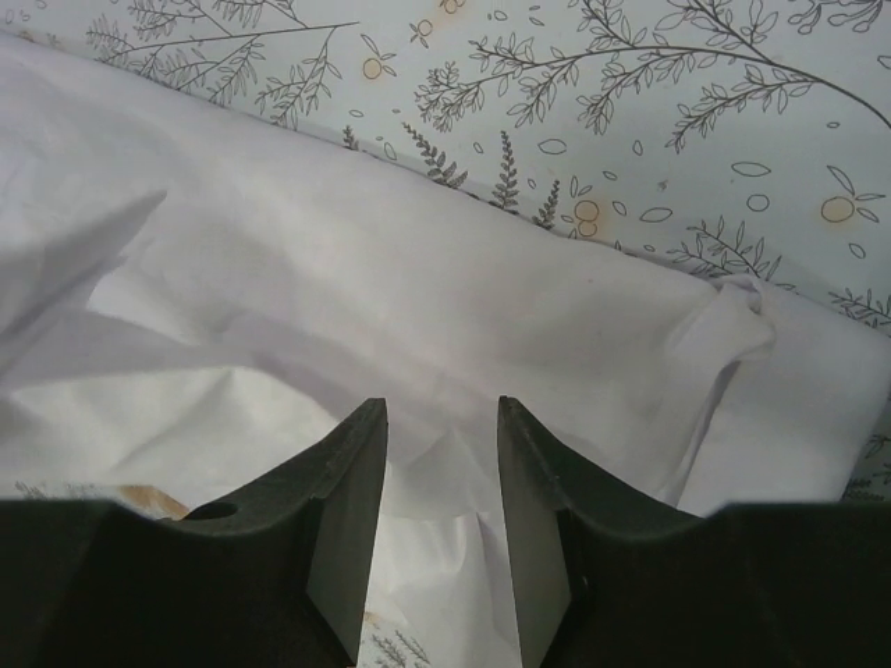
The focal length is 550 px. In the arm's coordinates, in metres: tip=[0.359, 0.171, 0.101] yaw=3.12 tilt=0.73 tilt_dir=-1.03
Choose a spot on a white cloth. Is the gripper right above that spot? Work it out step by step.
White cloth: pixel (416, 265)
Where the gripper would land: (529, 339)
Gap right in the image ≈ -0.051 m
Gap up in the image ≈ 0.027 m
Image right, in the arm's axes = (cos(yaw), sin(yaw)) = (cos(3.12), sin(3.12)) = (-1.000, 0.022)
Image up, in the arm's axes = (-sin(yaw), cos(yaw)) = (-0.022, -1.000)
Move = gap right × image right + gap up × image up = -0.051 × (-1.000, 0.022) + 0.027 × (-0.022, -1.000) = (0.050, -0.028) m
Goal = tip + move = (0.359, 0.171) + (0.050, -0.028) = (0.409, 0.143) m
Distance to move = √(0.050² + (-0.028)²) = 0.057 m
Lined up (within 0.02 m)? 0.057 ≥ 0.02, so no
